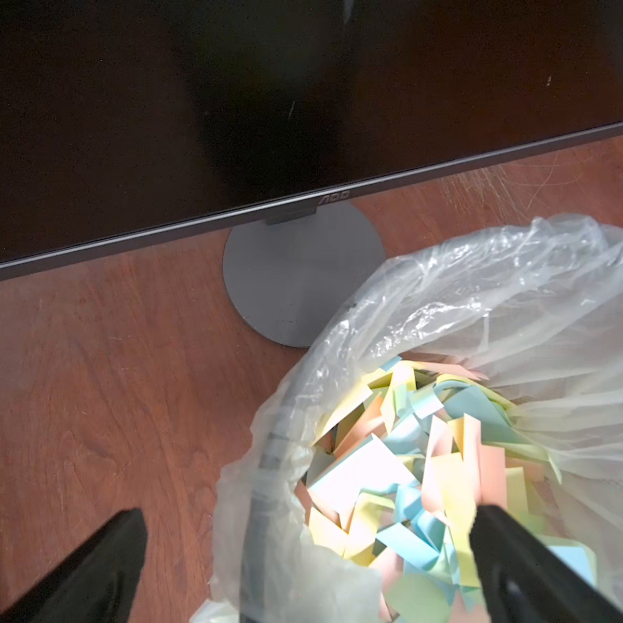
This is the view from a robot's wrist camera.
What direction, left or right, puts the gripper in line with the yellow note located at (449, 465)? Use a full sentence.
For alignment with the yellow note located at (449, 465), the direction of travel is right.
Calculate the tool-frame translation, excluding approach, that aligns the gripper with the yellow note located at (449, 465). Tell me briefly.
Shift 8.7 centimetres to the right and 9.4 centimetres down.
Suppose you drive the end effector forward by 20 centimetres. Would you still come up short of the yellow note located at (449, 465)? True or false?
false
